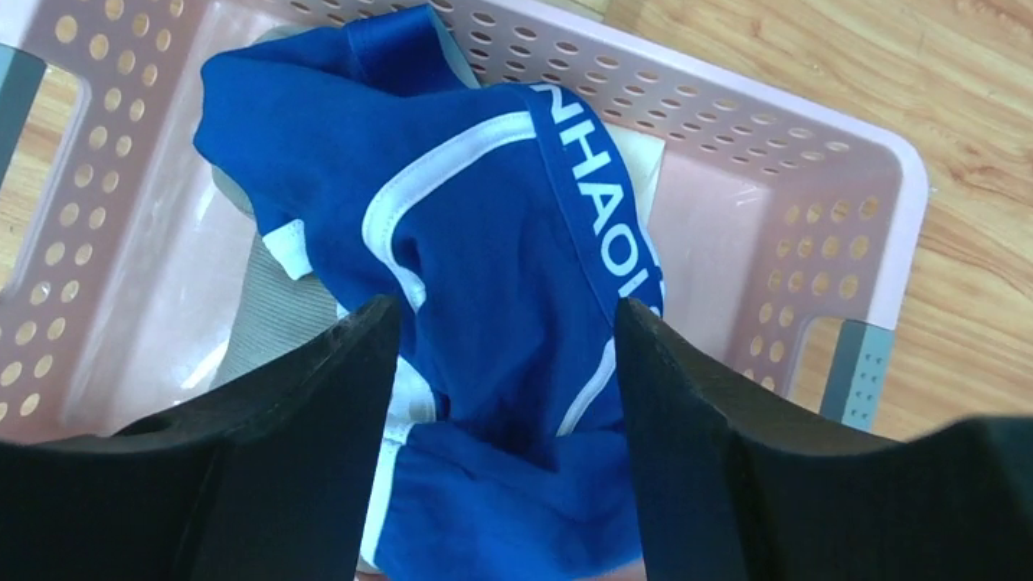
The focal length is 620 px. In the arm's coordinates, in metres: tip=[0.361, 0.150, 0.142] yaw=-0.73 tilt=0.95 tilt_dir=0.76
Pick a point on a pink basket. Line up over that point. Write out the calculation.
Pink basket: at (794, 185)
Going straight down, the gripper lands at: (498, 307)
Gap right in the image ~ 0.133 m
Gap up in the image ~ 0.051 m
Image right, in the arm's axes = (cos(yaw), sin(yaw)) = (cos(-0.73), sin(-0.73)) = (0.745, -0.667)
Image up, in the arm's axes = (-sin(yaw), cos(yaw)) = (0.667, 0.745)
Move = gap right * image right + gap up * image up = 0.133 * (0.745, -0.667) + 0.051 * (0.667, 0.745) = (0.133, -0.051) m
Goal = tip + move = (0.361, 0.150) + (0.133, -0.051) = (0.494, 0.099) m
Length of the move = sqrt(0.133**2 + (-0.051)**2) = 0.142 m
Already lined up (within 0.02 m)? 0.142 >= 0.02, so no
